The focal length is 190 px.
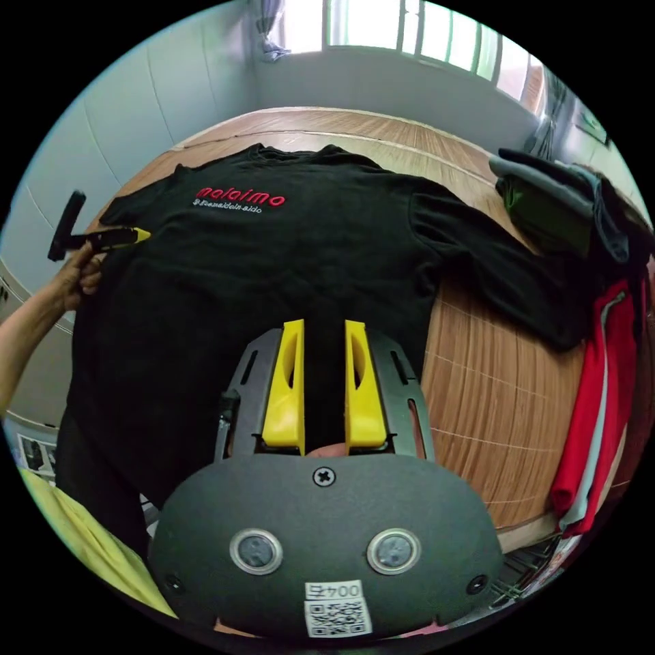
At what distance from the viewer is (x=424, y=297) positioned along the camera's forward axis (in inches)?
8.03

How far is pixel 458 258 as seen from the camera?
0.210 metres

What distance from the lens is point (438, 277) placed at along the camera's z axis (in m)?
0.215
